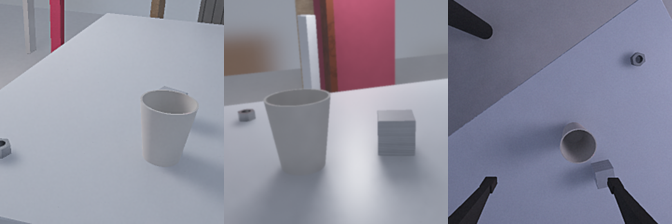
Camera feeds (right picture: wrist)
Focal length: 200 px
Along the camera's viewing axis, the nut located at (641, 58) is 52 centimeters out.
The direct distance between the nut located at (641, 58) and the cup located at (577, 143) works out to 29 centimeters.
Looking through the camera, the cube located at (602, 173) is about 54 centimeters away.
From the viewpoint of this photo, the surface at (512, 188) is 60 centimeters away.
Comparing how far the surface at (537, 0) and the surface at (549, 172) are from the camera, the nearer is the surface at (549, 172).
